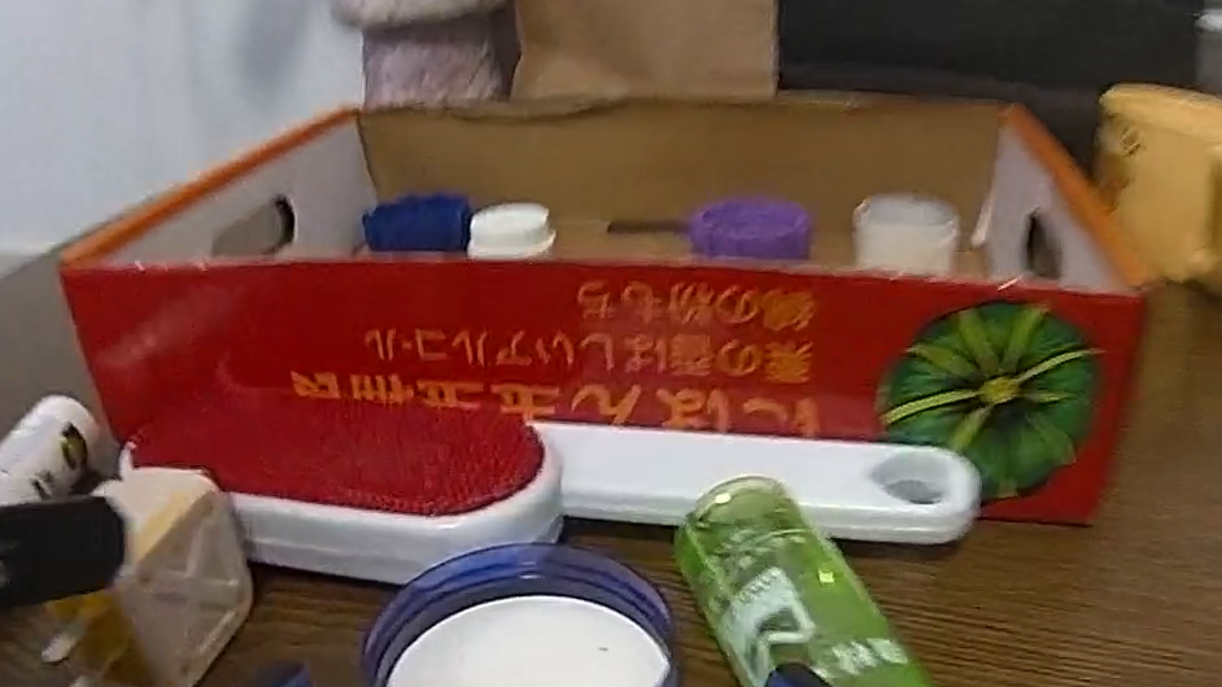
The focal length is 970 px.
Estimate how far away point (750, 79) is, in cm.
57.3
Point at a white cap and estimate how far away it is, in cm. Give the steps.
Position in the image: (507, 232)
Opposite edges: (470, 231), (554, 231)
Apparent size = 554 - 470 = 84 px
Real size ≈ 3.9 cm
Distance = focal length × real size / apparent size = 970 × 3.9 / 84 = 45.0 cm
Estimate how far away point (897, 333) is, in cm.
22.3
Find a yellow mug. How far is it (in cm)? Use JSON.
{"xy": [1185, 169], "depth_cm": 35.1}
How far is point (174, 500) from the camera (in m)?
0.216
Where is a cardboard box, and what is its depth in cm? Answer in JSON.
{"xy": [240, 280], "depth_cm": 26.8}
